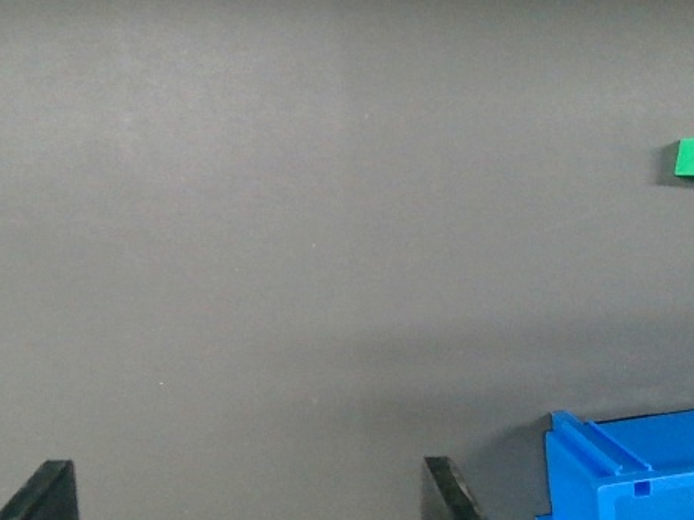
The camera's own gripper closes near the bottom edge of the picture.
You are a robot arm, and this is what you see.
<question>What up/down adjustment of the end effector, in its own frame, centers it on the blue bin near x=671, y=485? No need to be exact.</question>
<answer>13 centimetres down</answer>
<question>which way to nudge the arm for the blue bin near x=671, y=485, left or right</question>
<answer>right</answer>
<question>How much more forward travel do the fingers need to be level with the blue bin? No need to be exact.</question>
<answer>29 centimetres</answer>
